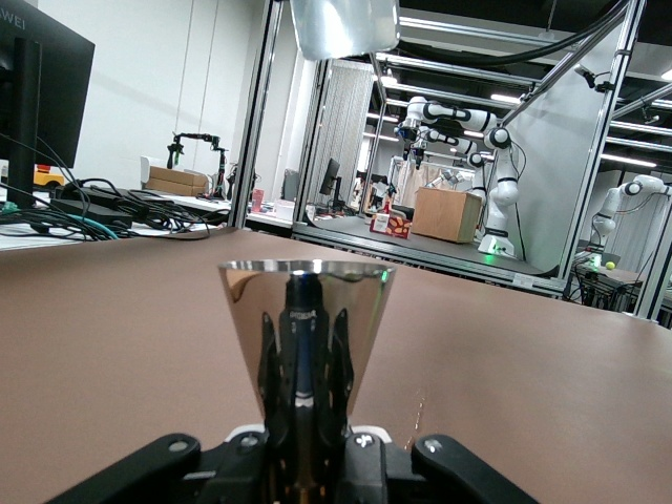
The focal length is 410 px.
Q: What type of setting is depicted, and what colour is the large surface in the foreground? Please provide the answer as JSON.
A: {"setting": "indoor robotics workspace or laboratory", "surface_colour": "brown"}
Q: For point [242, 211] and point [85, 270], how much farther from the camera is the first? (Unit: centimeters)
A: 68.9
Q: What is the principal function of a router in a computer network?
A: A router forwards data packets between different computer networks.
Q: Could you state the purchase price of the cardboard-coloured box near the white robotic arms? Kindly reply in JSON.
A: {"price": null, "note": "The purchase price of the box cannot be determined from the photo."}
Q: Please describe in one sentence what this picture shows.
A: The picture shows a shiny metal vessel at a black gripper in the foreground, with white robotic arms, metal framing, cables and a monitor in the room behind it.
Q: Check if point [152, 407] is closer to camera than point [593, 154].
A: yep
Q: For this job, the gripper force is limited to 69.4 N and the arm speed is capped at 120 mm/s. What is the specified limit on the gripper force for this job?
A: The gripper force is limited to 69.4 N.
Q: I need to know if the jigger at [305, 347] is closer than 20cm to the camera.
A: yep
